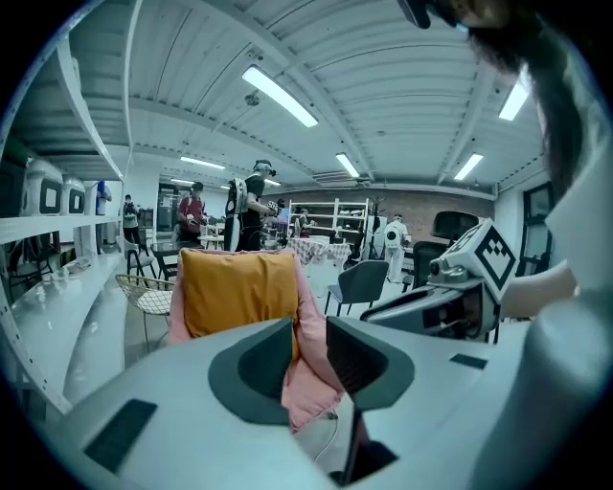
distance from camera to the spot at (436, 189)?
(a) 2.98 m
(b) 6.13 m

a

How far is the spot at (306, 291) from the spot at (329, 140)?
(a) 1.91 m
(b) 3.12 m

b

How much farther away does the spot at (422, 176) sit than the spot at (329, 140)?
(a) 0.64 m
(b) 1.40 m
(c) 3.04 m
(d) 6.61 m

a

Is distance camera to the spot at (306, 291) smaller than 1.6 m?
(a) No
(b) Yes

b

How much distance separates the camera from the spot at (374, 127)?
(a) 5.72 m
(b) 1.93 m
(c) 9.84 m
(d) 3.32 m

b

distance from the spot at (422, 176) to the spot at (428, 310)?
(a) 9.22 m
(b) 1.40 m
(c) 4.92 m
(d) 2.63 m

c

Which is the more faraway one, the spot at (246, 161) or the spot at (428, 310)?
(a) the spot at (246, 161)
(b) the spot at (428, 310)

a

